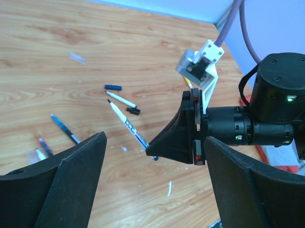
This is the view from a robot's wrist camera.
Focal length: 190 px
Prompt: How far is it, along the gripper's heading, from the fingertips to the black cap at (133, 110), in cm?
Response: 22.0cm

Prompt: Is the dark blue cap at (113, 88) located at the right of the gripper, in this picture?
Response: no

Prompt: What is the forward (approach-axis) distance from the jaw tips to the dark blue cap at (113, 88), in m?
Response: 0.266m

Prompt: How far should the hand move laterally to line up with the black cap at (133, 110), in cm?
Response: 5.9cm to the left

